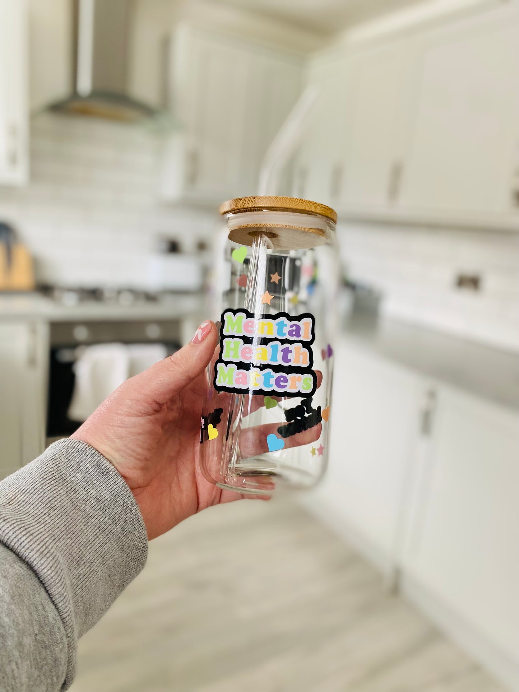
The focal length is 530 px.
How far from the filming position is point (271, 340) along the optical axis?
14.0 inches

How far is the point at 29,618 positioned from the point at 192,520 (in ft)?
6.17

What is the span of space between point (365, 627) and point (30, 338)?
147cm

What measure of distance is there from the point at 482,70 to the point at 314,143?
3.08 feet

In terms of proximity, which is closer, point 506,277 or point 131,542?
point 131,542

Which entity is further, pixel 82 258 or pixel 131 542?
pixel 82 258

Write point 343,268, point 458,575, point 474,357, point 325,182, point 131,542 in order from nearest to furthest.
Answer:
1. point 131,542
2. point 458,575
3. point 474,357
4. point 325,182
5. point 343,268

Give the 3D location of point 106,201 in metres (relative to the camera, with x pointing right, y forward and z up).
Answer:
(-0.80, 2.77, 0.75)

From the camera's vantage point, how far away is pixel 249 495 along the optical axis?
0.48 meters

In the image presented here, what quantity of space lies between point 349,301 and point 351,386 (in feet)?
2.43

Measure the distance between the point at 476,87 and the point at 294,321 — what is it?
2008 millimetres

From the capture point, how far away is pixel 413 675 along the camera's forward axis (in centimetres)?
157

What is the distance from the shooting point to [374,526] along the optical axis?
6.71ft

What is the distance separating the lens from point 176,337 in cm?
250

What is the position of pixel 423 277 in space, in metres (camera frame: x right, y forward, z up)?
(0.80, 2.59, 0.33)

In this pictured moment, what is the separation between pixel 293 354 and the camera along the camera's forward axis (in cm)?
36

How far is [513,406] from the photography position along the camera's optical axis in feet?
5.03

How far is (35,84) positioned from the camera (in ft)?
7.89

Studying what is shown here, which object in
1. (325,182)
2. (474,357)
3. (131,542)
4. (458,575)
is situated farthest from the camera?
(325,182)

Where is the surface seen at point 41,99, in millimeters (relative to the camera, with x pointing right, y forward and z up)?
(-1001, 2439, 1131)

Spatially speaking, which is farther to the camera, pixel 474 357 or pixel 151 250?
pixel 151 250

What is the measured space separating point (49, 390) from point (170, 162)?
241cm

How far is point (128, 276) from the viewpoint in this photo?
2.92 m
